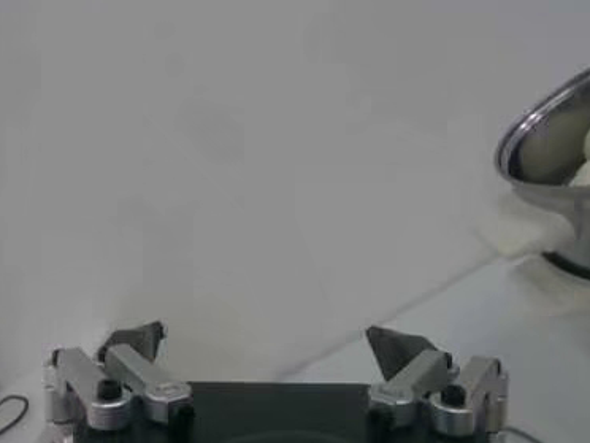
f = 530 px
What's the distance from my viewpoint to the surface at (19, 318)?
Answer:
approx. 75.4 cm
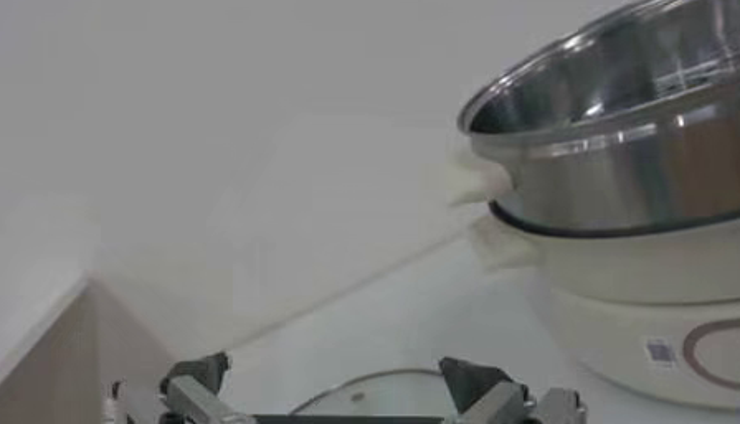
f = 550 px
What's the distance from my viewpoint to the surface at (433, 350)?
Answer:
approx. 58.0 cm
